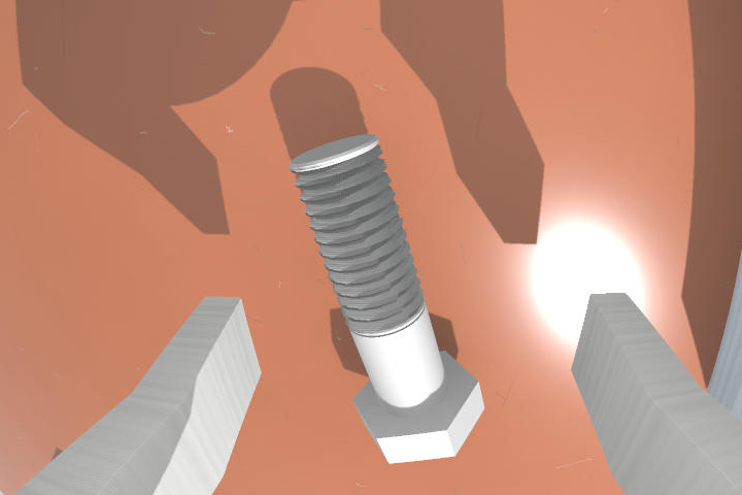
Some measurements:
Of the surface at (234,493) and the bolt at (384,305), the one the claw is nearest to is the bolt at (384,305).
